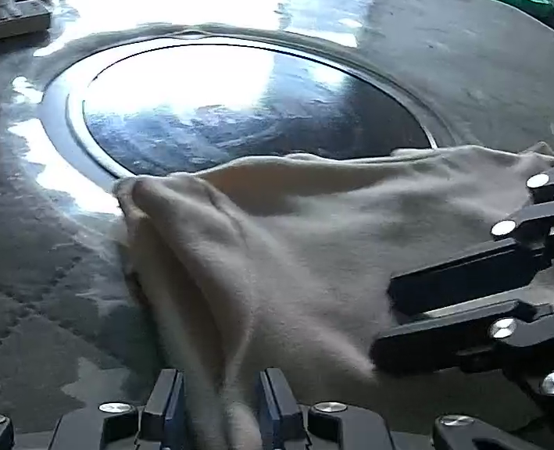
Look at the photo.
The surface at (328, 150) or the surface at (151, 310), farther from camera?
Answer:
Farther: the surface at (328, 150)
Give the pixel coordinates of the round black hotplate. It may not be in the frame, in which case answer "N/A".
Answer:
(254, 108)
Find the distance between the surface at (315, 241) and the camera. In inches, please. A rough figure will do.
Answer:
About 9 inches.
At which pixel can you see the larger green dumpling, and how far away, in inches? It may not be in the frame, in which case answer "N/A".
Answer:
N/A
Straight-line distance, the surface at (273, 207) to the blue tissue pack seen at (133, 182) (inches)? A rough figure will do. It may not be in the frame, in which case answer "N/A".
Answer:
N/A
Do you have the cream garment in sight? Write 1 for yes and 0 for no.
Answer:
1
